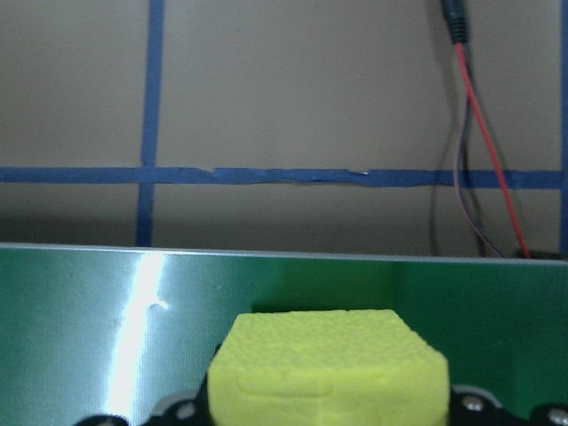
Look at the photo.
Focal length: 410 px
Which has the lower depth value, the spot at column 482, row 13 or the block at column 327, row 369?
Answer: the block at column 327, row 369
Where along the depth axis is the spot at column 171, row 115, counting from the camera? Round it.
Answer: 25 cm
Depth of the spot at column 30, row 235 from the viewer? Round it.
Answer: 26 cm
